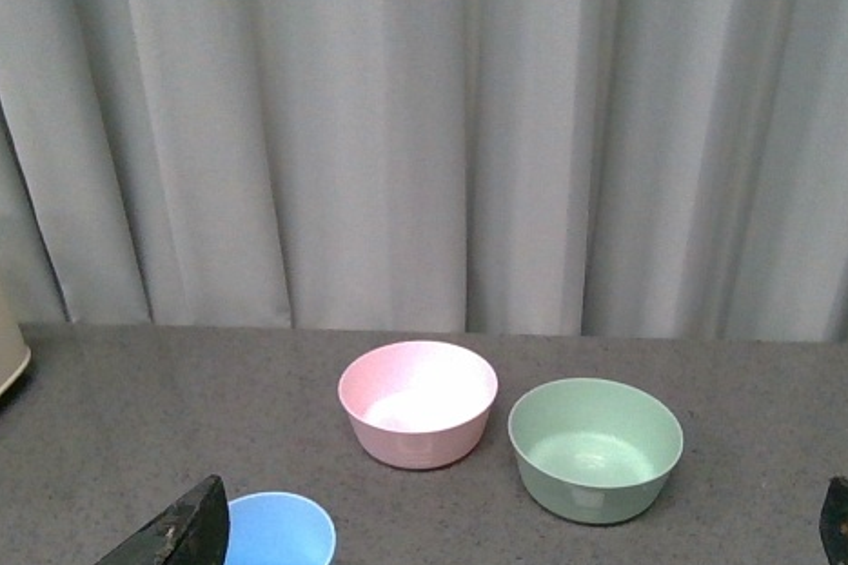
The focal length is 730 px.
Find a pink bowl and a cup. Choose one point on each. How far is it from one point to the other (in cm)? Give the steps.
Pink bowl: at (416, 396), depth ≈ 60.4 cm
Cup: at (291, 524), depth ≈ 39.9 cm
Difference across the image ≈ 8.0 cm
Depth difference = 60.4 - 39.9 = 20.5 cm
Straight-line distance = sqrt(difference across the image^2 + depth difference^2) = sqrt(8.0^2 + 20.5^2) = 22.0 cm
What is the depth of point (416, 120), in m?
0.596
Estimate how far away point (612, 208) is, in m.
0.675
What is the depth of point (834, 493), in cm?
9.8
